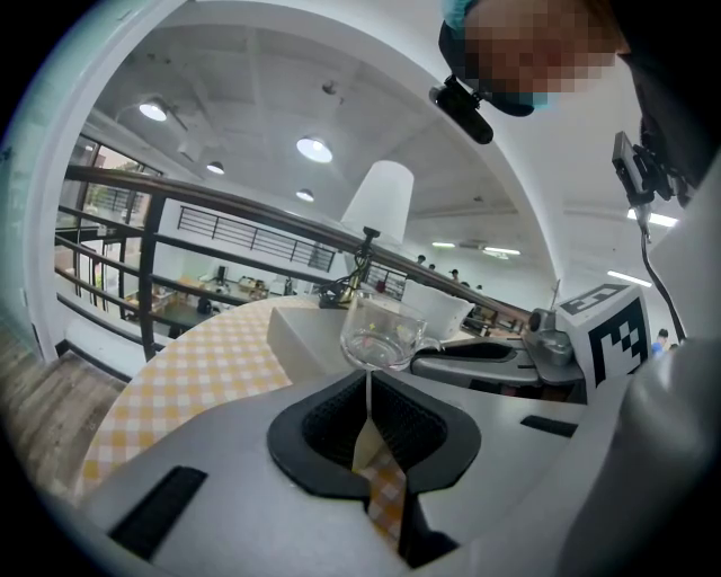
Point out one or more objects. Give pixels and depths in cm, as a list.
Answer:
- cup (381,331): 13.5 cm

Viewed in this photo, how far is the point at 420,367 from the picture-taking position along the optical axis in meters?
0.12

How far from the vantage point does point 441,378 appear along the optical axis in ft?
0.36

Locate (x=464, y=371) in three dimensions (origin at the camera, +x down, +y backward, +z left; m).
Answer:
(0.056, -0.099, -0.067)

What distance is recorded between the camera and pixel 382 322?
0.440ft

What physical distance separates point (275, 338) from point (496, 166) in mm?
1907

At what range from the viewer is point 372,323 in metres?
0.14

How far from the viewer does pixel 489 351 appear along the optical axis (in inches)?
5.45

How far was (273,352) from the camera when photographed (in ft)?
0.60

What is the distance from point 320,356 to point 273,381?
2.30 inches

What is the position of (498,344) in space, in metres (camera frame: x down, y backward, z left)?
(0.052, -0.133, -0.126)

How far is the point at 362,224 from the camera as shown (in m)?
0.35

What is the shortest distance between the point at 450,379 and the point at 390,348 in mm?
51

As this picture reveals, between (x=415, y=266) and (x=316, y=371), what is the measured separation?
896mm

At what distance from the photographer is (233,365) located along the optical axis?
0.450 ft
